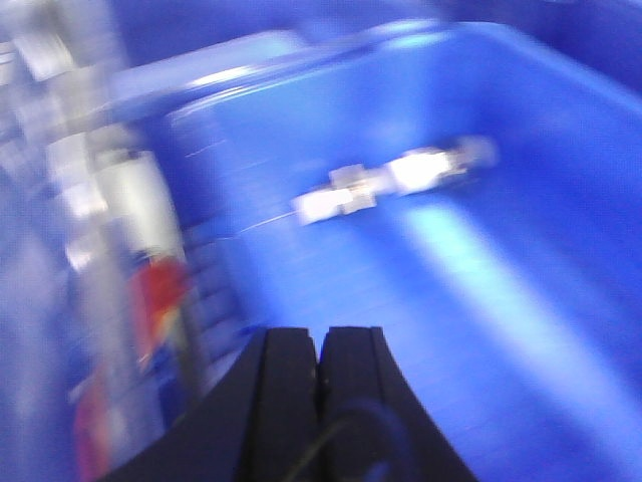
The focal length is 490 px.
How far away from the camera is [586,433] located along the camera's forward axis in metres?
0.352

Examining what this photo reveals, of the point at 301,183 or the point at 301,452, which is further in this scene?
the point at 301,183

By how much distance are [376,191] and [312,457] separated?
0.480m

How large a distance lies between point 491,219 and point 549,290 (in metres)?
0.098

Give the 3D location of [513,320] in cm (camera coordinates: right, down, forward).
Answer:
(17.4, 8.8, 42.3)

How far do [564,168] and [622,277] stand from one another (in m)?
0.108

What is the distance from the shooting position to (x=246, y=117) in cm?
44.7

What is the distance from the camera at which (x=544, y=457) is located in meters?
0.344

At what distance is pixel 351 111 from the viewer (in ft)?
1.595

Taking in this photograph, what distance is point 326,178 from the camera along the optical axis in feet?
1.702

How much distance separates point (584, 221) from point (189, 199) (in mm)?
374

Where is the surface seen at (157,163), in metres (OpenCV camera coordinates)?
(-0.143, -0.052, 0.470)

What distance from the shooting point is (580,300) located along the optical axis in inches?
16.94

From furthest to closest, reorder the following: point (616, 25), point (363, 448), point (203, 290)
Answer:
point (616, 25)
point (203, 290)
point (363, 448)

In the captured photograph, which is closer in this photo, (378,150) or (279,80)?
(279,80)

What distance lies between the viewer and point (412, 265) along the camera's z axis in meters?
0.481

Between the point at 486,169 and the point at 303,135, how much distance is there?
0.225m

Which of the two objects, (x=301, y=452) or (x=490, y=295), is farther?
(x=490, y=295)

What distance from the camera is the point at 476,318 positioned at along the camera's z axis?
1.410ft

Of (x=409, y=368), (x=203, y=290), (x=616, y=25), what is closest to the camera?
(x=409, y=368)

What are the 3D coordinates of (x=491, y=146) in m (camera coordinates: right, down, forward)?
(0.203, -0.080, 0.552)

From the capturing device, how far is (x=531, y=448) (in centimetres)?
35.0

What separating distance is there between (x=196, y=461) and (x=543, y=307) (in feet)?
1.392
